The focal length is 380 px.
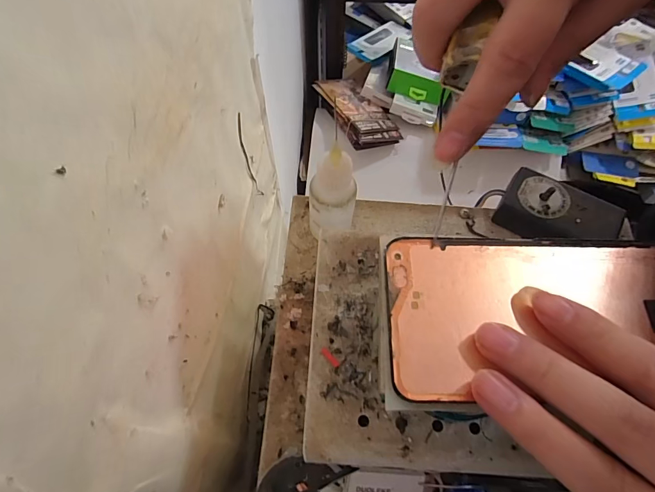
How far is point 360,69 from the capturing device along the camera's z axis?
1.04 m

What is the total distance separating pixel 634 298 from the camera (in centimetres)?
17.6

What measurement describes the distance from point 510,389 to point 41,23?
218 millimetres

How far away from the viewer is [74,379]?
158 mm

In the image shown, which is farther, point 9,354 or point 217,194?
point 217,194

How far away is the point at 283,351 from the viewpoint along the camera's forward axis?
28.8cm

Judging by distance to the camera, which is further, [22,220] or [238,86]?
[238,86]

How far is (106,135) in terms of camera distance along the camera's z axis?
171mm

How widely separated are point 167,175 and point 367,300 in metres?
0.14

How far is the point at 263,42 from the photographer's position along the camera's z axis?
2.757 ft

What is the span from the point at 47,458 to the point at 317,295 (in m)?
0.14

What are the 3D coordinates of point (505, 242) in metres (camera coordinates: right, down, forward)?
(0.087, -0.002, 0.185)

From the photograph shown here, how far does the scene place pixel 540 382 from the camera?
14.7 centimetres

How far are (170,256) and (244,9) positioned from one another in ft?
0.87

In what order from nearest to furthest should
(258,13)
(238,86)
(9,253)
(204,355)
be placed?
(9,253) < (204,355) < (238,86) < (258,13)

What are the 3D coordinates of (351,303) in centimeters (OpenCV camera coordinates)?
(1.5, 3.5, 22.8)

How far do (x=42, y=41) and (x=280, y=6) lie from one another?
2.635 ft

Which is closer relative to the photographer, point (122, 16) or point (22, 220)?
point (22, 220)

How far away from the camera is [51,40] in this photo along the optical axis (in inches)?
5.43

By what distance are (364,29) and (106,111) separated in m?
1.12

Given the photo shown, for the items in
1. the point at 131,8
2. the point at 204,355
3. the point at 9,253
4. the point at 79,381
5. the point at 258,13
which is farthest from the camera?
the point at 258,13

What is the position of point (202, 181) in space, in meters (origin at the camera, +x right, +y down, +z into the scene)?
(-0.094, -0.049, 0.286)

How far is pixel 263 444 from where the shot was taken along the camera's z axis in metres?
0.26
